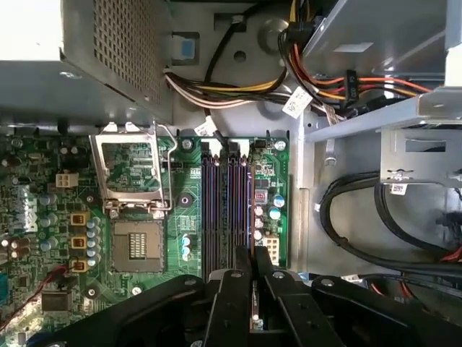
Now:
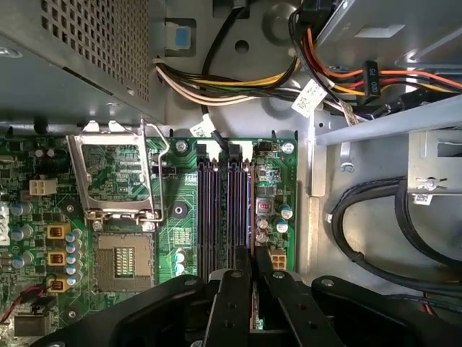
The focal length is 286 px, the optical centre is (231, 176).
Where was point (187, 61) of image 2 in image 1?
[191, 70]
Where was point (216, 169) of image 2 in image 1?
[217, 164]
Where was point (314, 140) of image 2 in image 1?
[303, 138]
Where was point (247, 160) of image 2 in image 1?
[244, 155]
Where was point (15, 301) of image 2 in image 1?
[43, 281]
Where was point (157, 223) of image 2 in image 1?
[165, 211]
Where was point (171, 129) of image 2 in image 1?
[178, 129]
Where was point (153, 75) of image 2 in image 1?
[163, 82]
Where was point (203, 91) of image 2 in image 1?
[205, 96]
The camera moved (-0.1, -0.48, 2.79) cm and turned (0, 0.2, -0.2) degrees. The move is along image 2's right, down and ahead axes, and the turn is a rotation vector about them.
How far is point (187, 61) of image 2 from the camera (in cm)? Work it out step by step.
Same point in image 1: (191, 70)
Lens distortion: small
With the camera's turn undone = (191, 70) rotated by (0, -0.2, 0.2) degrees = (190, 70)
Parallax in y = 70 - 61 = 9 px, too small to triangulate
Estimated depth ~ 19.9 cm
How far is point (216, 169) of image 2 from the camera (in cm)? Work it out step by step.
Same point in image 1: (217, 164)
Lens distortion: small
With the camera's turn undone = (217, 164) rotated by (0, -0.2, 0.2) degrees = (216, 164)
Parallax in y = 164 - 169 = -5 px, too small to triangulate
Estimated depth ~ 18.8 cm
